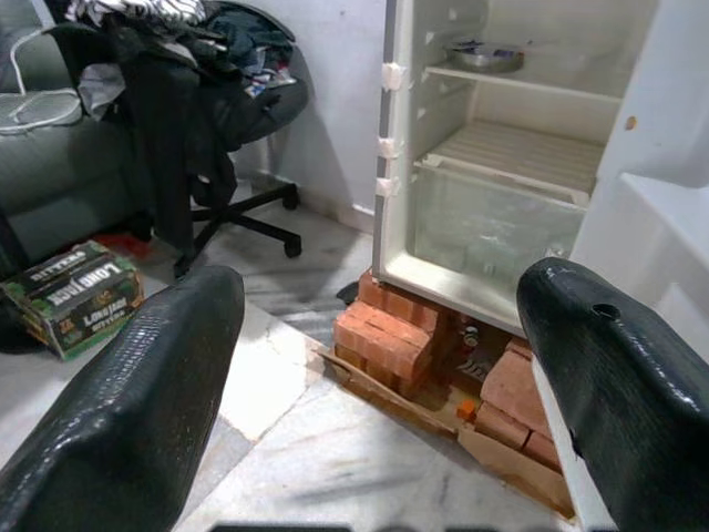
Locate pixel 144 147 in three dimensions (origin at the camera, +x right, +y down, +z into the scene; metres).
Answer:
(-0.512, -0.278, 1.058)

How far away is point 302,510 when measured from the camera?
82.6 cm

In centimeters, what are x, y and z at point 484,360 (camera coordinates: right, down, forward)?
(30.8, 23.7, 109.5)

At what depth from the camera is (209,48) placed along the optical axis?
1038 millimetres

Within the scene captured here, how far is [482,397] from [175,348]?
865 millimetres

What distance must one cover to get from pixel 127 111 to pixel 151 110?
0.386ft

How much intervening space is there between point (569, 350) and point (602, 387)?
0.033ft

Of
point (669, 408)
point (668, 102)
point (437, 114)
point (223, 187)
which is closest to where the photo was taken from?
point (669, 408)

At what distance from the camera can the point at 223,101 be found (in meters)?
1.045

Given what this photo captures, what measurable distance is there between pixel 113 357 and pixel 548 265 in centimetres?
8.0

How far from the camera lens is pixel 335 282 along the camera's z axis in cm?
135.9

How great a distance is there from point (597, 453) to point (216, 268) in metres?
0.078

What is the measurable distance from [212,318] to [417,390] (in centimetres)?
99.5

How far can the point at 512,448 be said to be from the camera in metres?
0.844

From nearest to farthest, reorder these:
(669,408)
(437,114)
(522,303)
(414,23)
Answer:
1. (669,408)
2. (522,303)
3. (414,23)
4. (437,114)

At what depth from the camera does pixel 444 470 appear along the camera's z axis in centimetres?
88.5

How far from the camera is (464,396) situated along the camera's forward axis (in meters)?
1.014

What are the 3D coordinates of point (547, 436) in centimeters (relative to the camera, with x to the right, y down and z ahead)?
(33.7, 30.7, 79.3)

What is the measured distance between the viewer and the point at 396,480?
87.0 centimetres

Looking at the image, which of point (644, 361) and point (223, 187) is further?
point (223, 187)

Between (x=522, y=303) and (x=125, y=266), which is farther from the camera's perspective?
(x=125, y=266)

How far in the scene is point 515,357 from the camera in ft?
2.847

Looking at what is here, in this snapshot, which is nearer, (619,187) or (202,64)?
(619,187)
